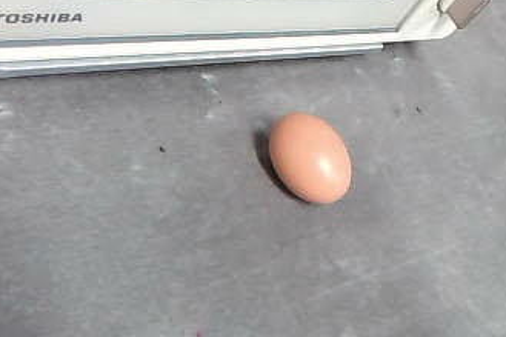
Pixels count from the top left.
Verify: width of the egg at (308, 151) > 0.08 m? Yes or no? -> no
Camera-to-egg at (308, 151) range? Round it. -> 0.41 m
